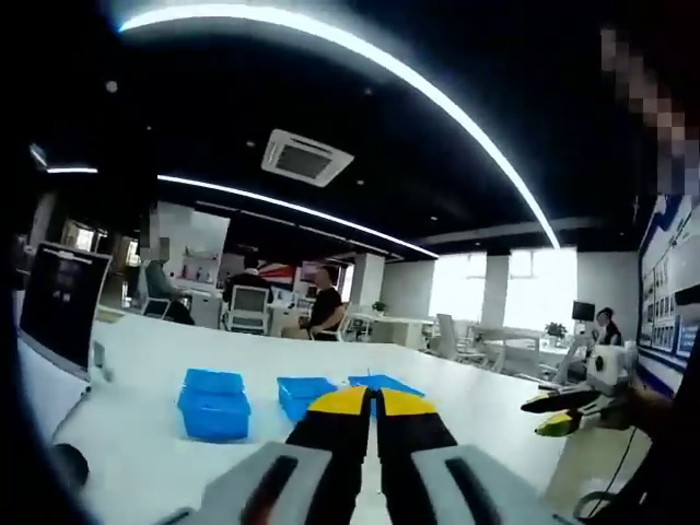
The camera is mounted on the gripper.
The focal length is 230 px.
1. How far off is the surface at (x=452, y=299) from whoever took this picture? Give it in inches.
201in
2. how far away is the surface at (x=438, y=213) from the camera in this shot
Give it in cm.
358cm
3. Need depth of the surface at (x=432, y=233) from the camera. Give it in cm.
452cm
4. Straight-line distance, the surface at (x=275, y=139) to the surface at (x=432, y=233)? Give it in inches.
139in
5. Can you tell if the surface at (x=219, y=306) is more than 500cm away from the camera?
no
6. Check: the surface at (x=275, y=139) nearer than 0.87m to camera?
no
